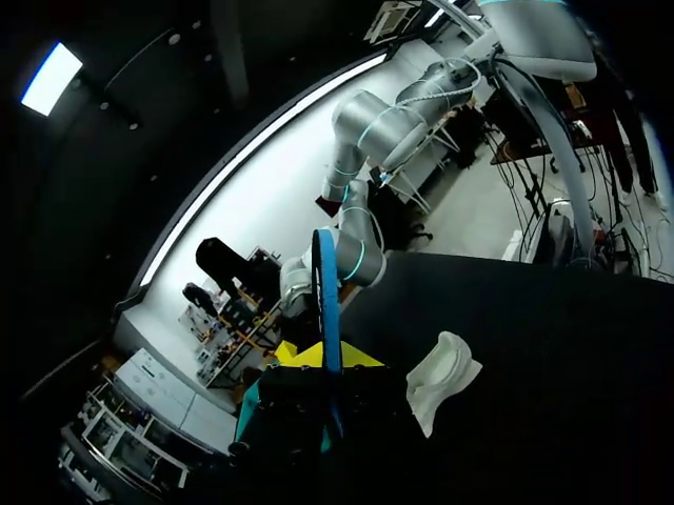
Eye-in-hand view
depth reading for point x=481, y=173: 8 ft.
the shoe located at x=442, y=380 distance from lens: 1 ft.
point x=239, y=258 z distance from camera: 7 ft.
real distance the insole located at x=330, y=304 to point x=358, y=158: 2 ft.
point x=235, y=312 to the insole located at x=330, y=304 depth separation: 9 ft.
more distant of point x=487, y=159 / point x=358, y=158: Point x=487, y=159.
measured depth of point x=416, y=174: 12 ft.
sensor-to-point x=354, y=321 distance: 3 ft.
